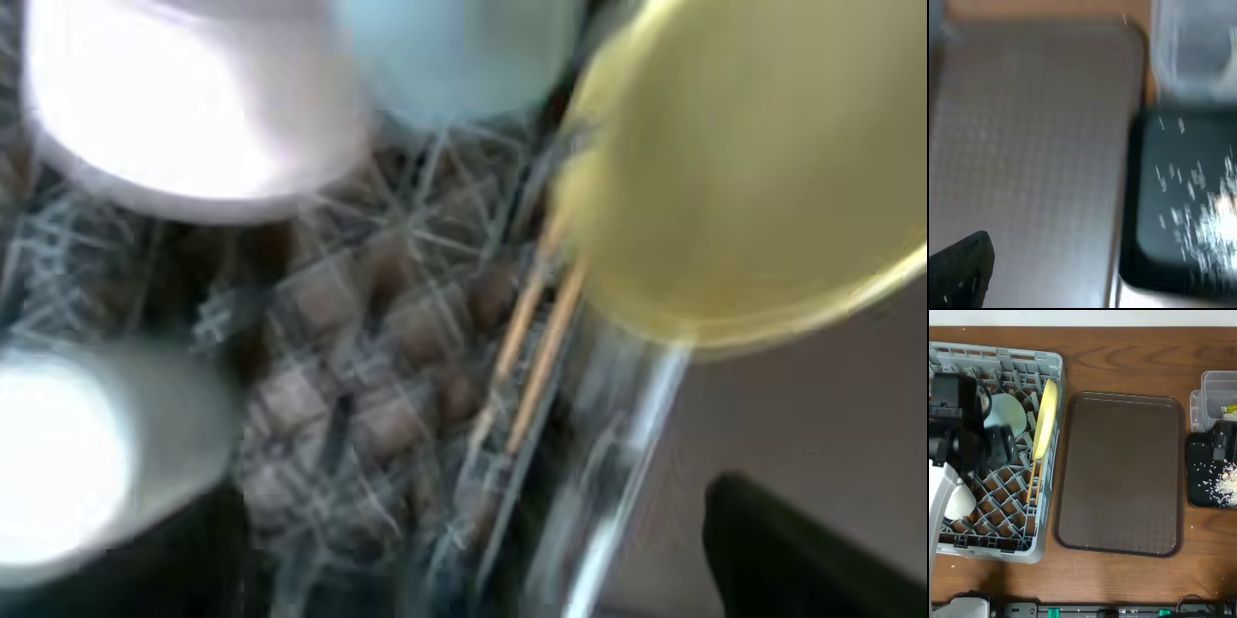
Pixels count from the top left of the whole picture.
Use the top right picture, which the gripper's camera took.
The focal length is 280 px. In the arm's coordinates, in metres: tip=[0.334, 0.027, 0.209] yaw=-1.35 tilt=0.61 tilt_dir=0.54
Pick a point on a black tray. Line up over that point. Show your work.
Black tray: pixel (1195, 214)
Where the gripper would land: (1167, 212)
Gap right in the picture: about 0.029 m
Gap up in the picture: about -0.001 m
Picture right, in the arm's axes = (cos(yaw), sin(yaw)) = (cos(-1.35), sin(-1.35)) = (0.219, -0.976)
Picture up, in the arm's axes = (-sin(yaw), cos(yaw)) = (0.976, 0.219)
Move = gap right * picture right + gap up * picture up = 0.029 * (0.219, -0.976) + (-0.001) * (0.976, 0.219) = (0.005, -0.029) m
Target = tip + move = (0.334, 0.027) + (0.005, -0.029) = (0.339, -0.002) m
Length of the move = sqrt(0.005^2 + (-0.029)^2) = 0.029 m
Lined up to begin with (within 0.02 m)? 0.029 >= 0.02, so no
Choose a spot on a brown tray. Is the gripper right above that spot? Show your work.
Brown tray: pixel (1024, 145)
Where the gripper would land: (1167, 212)
Gap right in the picture: about -0.175 m
Gap up in the picture: about 0.078 m
Picture right, in the arm's axes = (cos(yaw), sin(yaw)) = (cos(-1.35), sin(-1.35)) = (0.219, -0.976)
Picture up, in the arm's axes = (-sin(yaw), cos(yaw)) = (0.976, 0.219)
Move = gap right * picture right + gap up * picture up = -0.175 * (0.219, -0.976) + 0.078 * (0.976, 0.219) = (0.038, 0.188) m
Target = tip + move = (0.334, 0.027) + (0.038, 0.188) = (0.372, 0.215) m
Length of the move = sqrt(0.038^2 + 0.188^2) = 0.192 m
Lined up (within 0.02 m)? 0.192 >= 0.02, so no
